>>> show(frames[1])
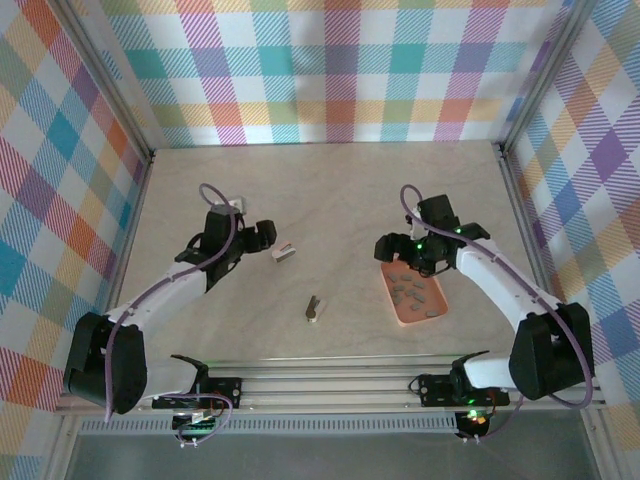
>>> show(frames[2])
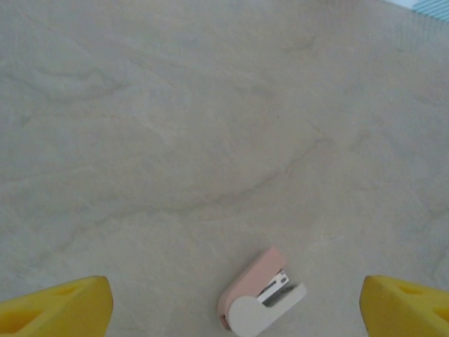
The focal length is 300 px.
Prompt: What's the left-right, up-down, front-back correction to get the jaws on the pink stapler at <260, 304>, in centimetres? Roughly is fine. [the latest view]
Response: right: 2; down: 9; forward: 7

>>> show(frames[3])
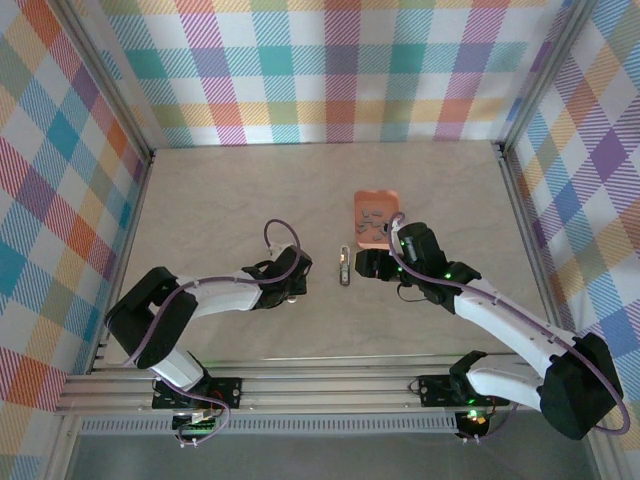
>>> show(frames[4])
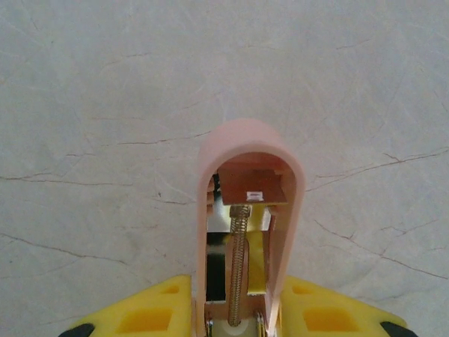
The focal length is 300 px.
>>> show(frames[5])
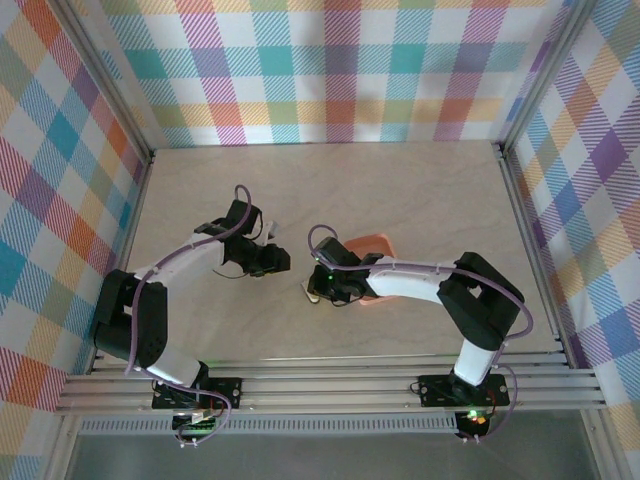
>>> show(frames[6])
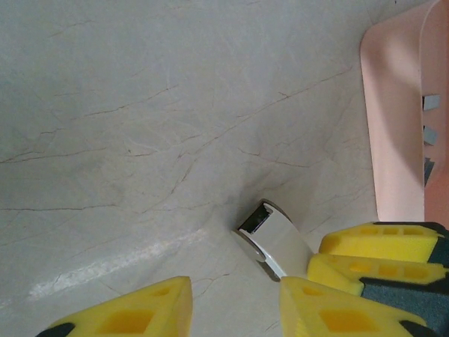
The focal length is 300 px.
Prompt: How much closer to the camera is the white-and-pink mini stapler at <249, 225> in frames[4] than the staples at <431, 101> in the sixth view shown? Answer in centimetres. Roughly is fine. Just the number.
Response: 18

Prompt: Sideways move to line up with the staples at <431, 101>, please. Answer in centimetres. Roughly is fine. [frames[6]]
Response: right: 17

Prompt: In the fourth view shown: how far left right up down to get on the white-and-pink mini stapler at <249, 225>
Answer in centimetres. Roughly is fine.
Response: right: 0; up: 3

